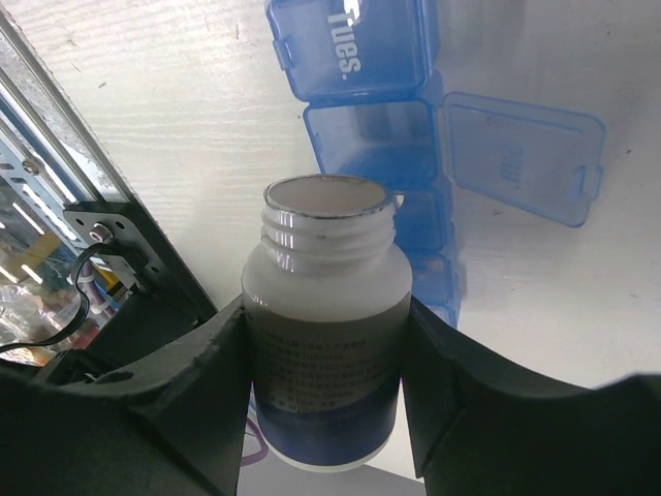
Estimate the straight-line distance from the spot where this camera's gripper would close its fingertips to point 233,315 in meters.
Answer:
0.045

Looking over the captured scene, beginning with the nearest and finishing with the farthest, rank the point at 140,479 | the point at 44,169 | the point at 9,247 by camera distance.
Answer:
1. the point at 140,479
2. the point at 44,169
3. the point at 9,247

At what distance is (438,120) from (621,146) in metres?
0.054

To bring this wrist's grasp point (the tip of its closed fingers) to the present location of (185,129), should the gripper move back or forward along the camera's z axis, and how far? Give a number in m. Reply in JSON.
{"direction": "forward", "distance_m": 0.024}

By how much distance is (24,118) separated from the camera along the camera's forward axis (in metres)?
0.216

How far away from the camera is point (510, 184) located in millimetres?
116

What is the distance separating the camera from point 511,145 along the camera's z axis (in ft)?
0.356

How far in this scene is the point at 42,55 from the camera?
0.563 feet

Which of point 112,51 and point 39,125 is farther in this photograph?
point 39,125

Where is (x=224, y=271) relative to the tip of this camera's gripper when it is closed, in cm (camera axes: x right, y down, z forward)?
(-6.5, -0.5, 9.8)

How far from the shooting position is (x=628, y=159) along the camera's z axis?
0.115 m

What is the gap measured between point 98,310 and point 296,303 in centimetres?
31.1

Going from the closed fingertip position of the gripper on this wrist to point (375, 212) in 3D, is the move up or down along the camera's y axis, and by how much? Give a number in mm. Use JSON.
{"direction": "up", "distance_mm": 27}

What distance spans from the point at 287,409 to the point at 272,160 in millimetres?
99

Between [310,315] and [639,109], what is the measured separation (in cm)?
10.2

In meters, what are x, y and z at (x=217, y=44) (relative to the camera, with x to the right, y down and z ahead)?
(-0.040, -0.071, 0.138)

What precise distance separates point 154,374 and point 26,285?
463 millimetres

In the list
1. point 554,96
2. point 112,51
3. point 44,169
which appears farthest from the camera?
point 44,169

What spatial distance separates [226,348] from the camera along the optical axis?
0.323ft

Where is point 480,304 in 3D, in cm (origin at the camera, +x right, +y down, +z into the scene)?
(6.8, 2.4, 18.2)

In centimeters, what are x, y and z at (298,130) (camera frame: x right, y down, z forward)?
(-1.3, -4.5, 15.1)

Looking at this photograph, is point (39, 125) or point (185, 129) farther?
point (39, 125)

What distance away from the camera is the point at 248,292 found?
4.35 inches

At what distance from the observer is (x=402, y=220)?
13.6cm

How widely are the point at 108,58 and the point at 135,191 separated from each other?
7.9cm

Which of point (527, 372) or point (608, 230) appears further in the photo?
point (608, 230)

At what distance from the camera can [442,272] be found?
14.7 cm
